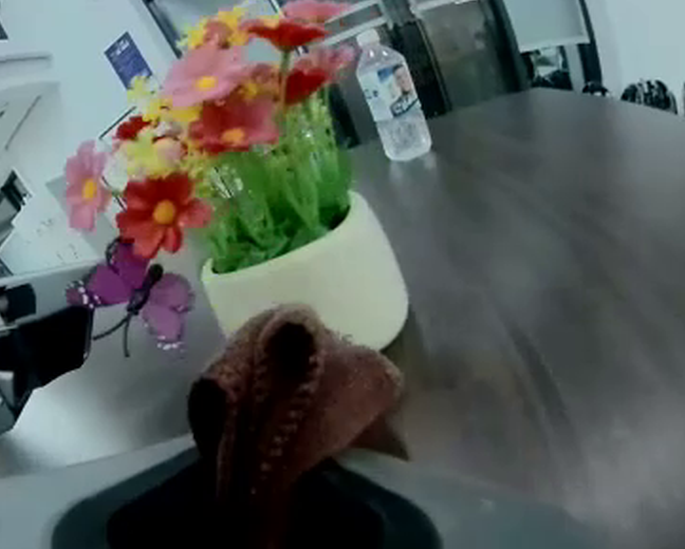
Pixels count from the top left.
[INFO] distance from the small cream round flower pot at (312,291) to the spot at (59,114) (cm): 331.6
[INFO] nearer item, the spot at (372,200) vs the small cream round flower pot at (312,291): small cream round flower pot at (312,291)
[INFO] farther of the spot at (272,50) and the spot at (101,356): spot at (272,50)
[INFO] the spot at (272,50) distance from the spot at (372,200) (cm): 241.7
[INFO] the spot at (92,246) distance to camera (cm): 206.3
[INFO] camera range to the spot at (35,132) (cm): 165.9
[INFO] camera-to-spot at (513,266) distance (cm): 20.3
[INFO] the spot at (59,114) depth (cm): 164.6
